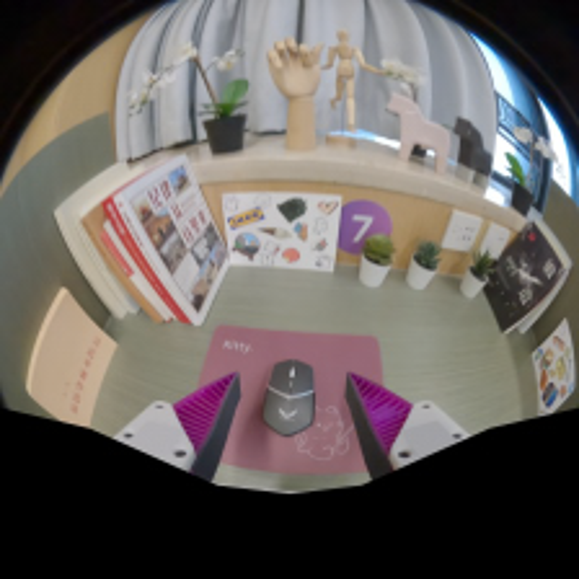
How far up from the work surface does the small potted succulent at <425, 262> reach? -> Its top is 95 mm up.
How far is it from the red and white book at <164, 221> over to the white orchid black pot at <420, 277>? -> About 452 mm.
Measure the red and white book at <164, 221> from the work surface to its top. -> I'd say 234 mm.
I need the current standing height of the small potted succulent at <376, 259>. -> Its top is 93 mm up.
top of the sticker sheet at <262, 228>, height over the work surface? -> Its top is 140 mm up.
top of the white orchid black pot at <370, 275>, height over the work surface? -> It reaches 54 mm.
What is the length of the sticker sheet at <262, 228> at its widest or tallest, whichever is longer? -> Maybe 208 mm.
